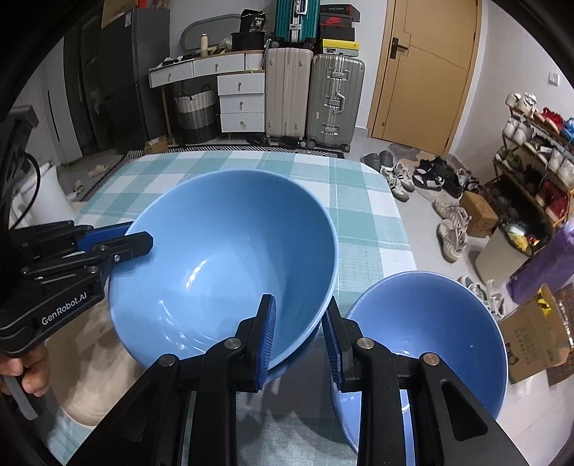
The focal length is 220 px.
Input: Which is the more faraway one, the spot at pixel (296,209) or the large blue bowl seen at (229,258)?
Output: It's the large blue bowl seen at (229,258).
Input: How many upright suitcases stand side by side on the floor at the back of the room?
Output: Two upright suitcases stand side by side on the floor.
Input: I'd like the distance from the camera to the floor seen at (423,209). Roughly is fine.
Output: Roughly 127 cm.
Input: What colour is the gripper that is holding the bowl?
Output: The gripper is black.
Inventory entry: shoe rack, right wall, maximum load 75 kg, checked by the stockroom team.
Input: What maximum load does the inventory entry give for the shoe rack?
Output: 75 kg
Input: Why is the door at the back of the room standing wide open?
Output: The door at the back is not open; it is closed.
